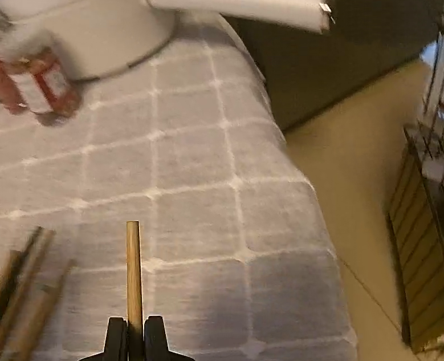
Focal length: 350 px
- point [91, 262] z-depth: 264 mm
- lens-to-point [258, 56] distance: 570 mm
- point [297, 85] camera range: 682 mm
